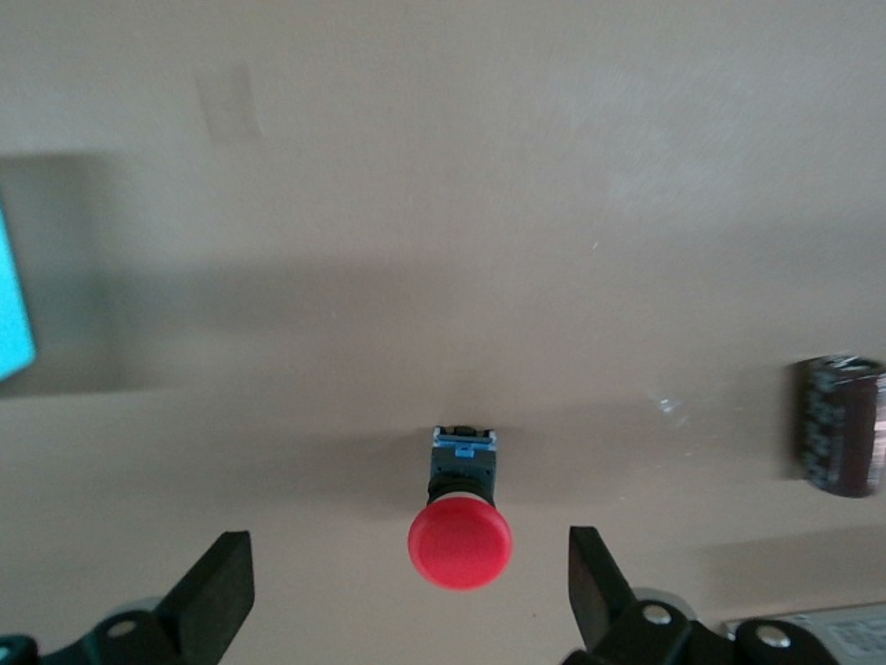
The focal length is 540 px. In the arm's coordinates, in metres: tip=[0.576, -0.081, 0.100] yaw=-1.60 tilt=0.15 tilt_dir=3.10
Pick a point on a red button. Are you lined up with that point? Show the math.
Red button: pixel (460, 545)
Spot straight below the gripper: (426, 416)
Gap right in the picture ~ 0.014 m
Gap up in the picture ~ -0.022 m
Picture right, in the arm's axes = (cos(yaw), sin(yaw)) = (cos(-1.60), sin(-1.60)) = (-0.029, -1.000)
Picture up, in the arm's axes = (-sin(yaw), cos(yaw)) = (1.000, -0.029)
Move = gap right * picture right + gap up * picture up = 0.014 * (-0.029, -1.000) + (-0.022) * (1.000, -0.029) = (-0.022, -0.013) m
Goal = tip + move = (0.576, -0.081) + (-0.022, -0.013) = (0.554, -0.094) m
Distance to move = sqrt((-0.022)**2 + (-0.013)**2) = 0.026 m
Lined up (within 0.02 m)? 0.026 >= 0.02, so no
